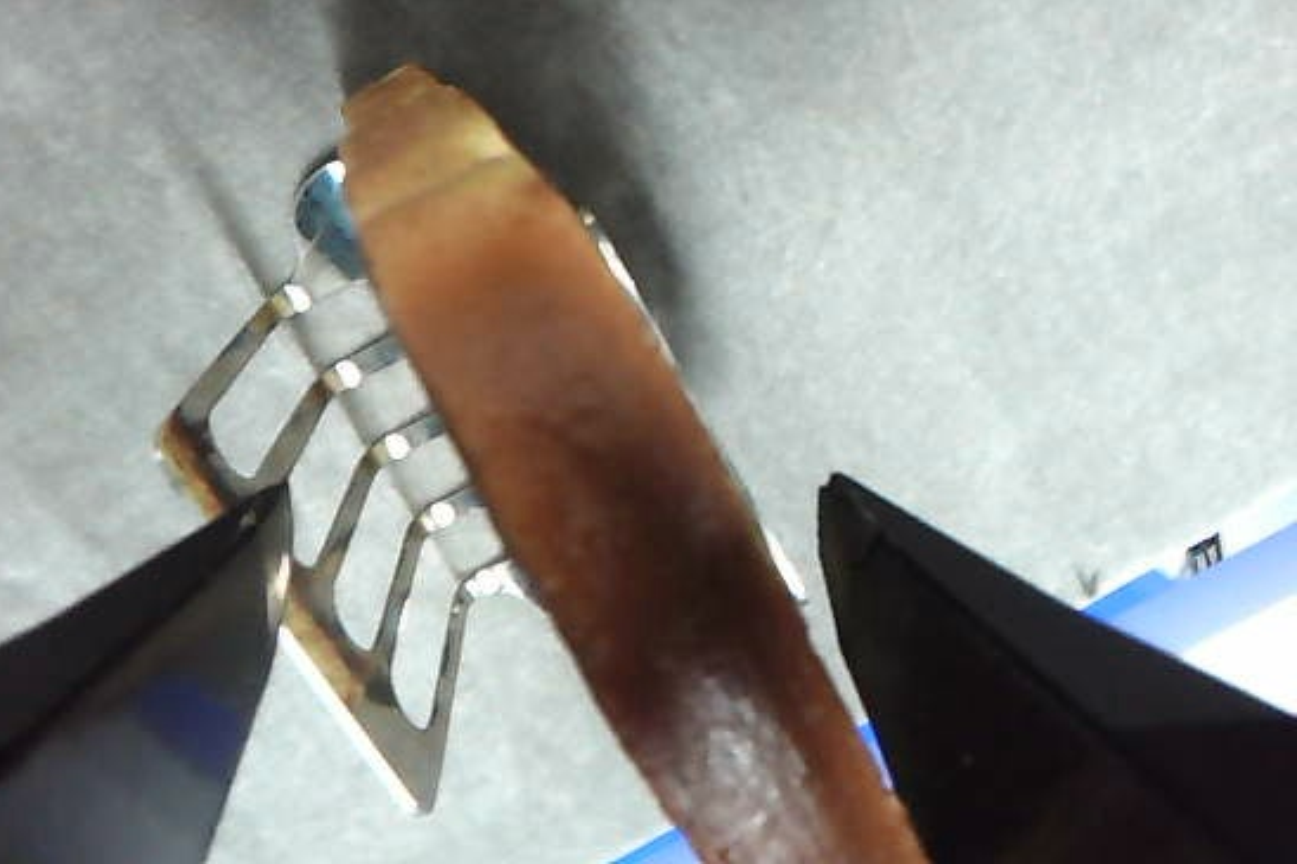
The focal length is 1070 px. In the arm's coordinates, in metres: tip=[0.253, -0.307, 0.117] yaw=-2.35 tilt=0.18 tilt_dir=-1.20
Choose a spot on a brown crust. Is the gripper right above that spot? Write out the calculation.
Brown crust: pixel (564, 512)
Going straight down, the gripper lands at: (565, 555)
Gap right in the image ≈ -0.001 m
Gap up in the image ≈ 0.011 m
Image right, in the arm's axes = (cos(yaw), sin(yaw)) = (cos(-2.35), sin(-2.35)) = (-0.703, -0.711)
Image up, in the arm's axes = (-sin(yaw), cos(yaw)) = (0.711, -0.703)
Move = gap right · image right + gap up · image up = -0.001 · (-0.703, -0.711) + 0.011 · (0.711, -0.703) = (0.009, -0.007) m
Goal = tip + move = (0.253, -0.307) + (0.009, -0.007) = (0.262, -0.314) m
Length of the move = √(0.009² + (-0.007)²) = 0.011 m
Lined up (within 0.02 m)? 0.011 < 0.02, so yes
